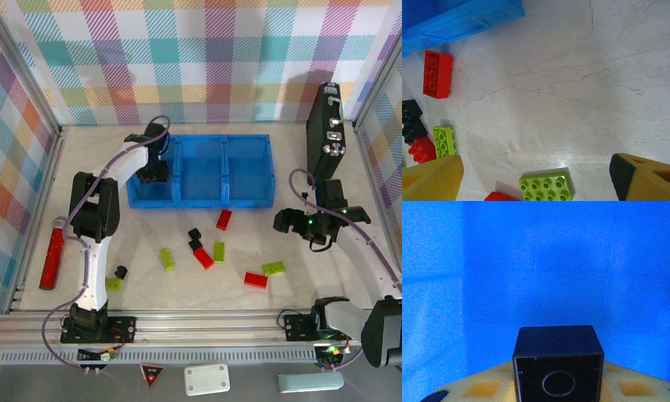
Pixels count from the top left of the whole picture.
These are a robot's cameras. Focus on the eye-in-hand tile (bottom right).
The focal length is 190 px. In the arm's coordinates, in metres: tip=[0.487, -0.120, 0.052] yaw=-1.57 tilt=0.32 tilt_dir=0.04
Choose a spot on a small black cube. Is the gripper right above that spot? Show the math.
Small black cube: at (558, 367)
Spot straight below the gripper: (557, 369)
Offset right in the image ≈ 0.000 m
Offset up in the image ≈ 0.012 m
Image right, in the arm's axes = (cos(yaw), sin(yaw)) = (cos(-1.57), sin(-1.57)) = (0.001, -1.000)
Image up, in the arm's axes = (-sin(yaw), cos(yaw)) = (1.000, 0.001)
Move = offset right · image right + offset up · image up = 0.000 · (0.001, -1.000) + 0.012 · (1.000, 0.001) = (0.012, 0.000) m
Target = tip + move = (0.487, -0.120) + (0.012, 0.000) = (0.499, -0.120) m
Distance to move = √(0.012² + 0.000²) = 0.012 m
Lined up (within 0.02 m)? 0.012 < 0.02, so yes
